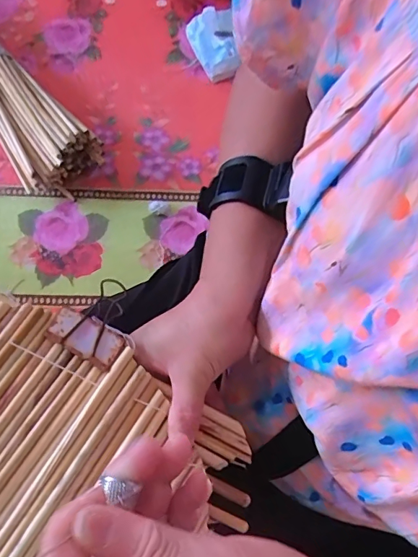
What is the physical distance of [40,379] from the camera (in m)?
0.276

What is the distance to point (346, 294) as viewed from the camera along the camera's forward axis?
0.839ft

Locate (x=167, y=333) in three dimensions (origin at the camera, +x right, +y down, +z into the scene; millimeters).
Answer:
(-30, 41, 306)

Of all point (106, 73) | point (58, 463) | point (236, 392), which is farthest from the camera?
point (106, 73)

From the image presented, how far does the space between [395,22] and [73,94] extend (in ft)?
2.634

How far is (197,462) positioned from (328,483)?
109 millimetres

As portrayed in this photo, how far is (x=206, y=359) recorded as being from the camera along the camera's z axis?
0.290m

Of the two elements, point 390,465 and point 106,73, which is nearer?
point 390,465

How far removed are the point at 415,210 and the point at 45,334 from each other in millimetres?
220

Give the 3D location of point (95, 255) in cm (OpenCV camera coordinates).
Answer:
(-20.4, -3.1, 78.9)

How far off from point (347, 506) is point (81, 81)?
0.904 m

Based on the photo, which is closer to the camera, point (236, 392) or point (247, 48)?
point (247, 48)

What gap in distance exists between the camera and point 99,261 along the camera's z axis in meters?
0.790

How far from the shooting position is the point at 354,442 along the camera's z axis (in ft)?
0.936

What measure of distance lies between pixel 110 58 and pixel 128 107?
130 millimetres

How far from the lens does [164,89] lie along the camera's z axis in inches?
38.49

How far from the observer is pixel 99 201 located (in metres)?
0.851

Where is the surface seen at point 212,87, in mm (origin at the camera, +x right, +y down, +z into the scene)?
(-6, -354, 995)

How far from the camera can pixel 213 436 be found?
297mm

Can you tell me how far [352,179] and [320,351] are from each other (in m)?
0.092

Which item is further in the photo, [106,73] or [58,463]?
[106,73]

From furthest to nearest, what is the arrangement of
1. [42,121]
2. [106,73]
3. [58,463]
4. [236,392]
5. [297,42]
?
[106,73] → [42,121] → [236,392] → [297,42] → [58,463]

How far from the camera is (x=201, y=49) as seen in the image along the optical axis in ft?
3.345
